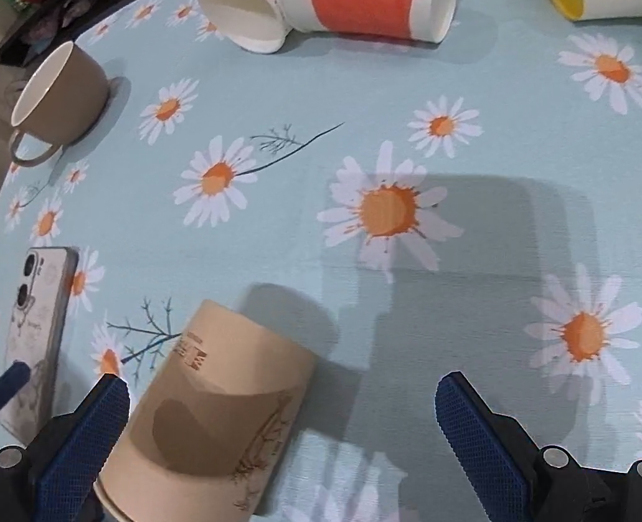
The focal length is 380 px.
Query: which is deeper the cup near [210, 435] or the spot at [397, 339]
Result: The spot at [397, 339] is further.
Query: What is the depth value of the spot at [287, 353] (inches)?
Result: I'd say 5 inches.
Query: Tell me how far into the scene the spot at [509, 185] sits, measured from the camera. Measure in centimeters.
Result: Depth: 15 centimeters.
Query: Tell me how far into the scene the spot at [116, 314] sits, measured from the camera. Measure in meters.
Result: Maybe 0.21 meters.
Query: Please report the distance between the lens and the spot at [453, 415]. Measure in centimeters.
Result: It's about 10 centimeters away.
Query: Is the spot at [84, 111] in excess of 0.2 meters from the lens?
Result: yes
